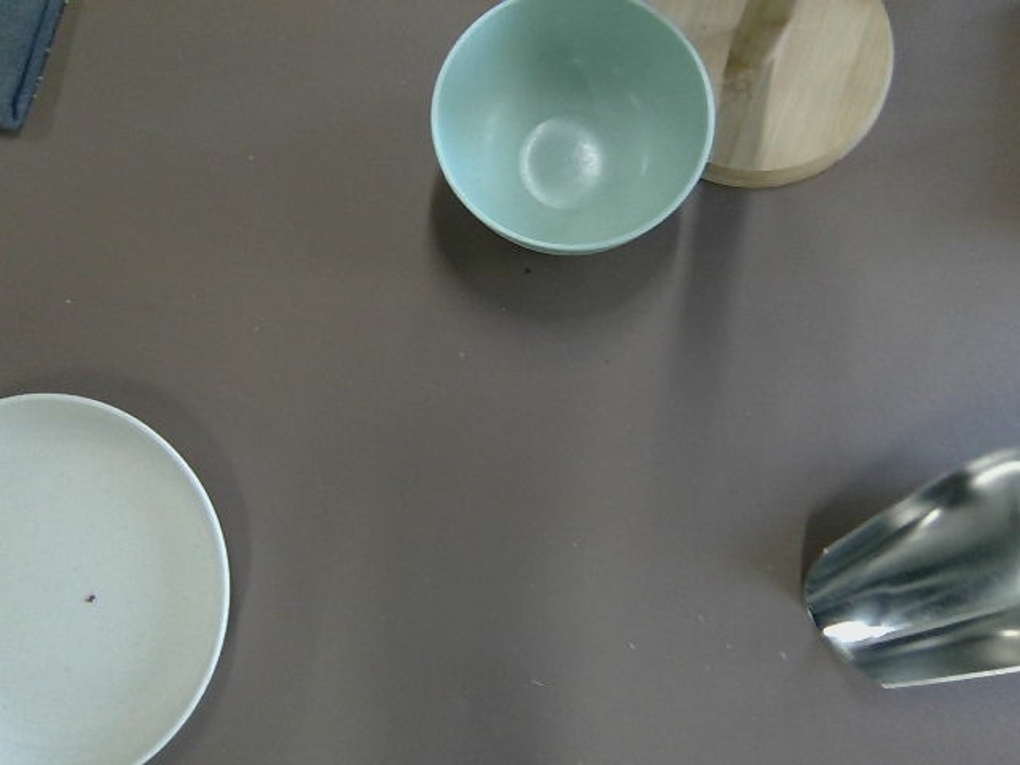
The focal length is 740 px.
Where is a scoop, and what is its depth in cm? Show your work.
Pixel: (912, 596)
Edge pixels: (911, 494), (911, 684)
Apparent size = 684 - 494 = 190 px
Actual size ≈ 9.0 cm
Depth = focal length · actual size / apparent size = 740 · 9.0 / 190 = 35.1 cm
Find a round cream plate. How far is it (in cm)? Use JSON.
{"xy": [115, 580], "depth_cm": 38.4}
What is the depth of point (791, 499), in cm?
37.6
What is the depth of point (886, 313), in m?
0.385
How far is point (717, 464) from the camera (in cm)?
38.0
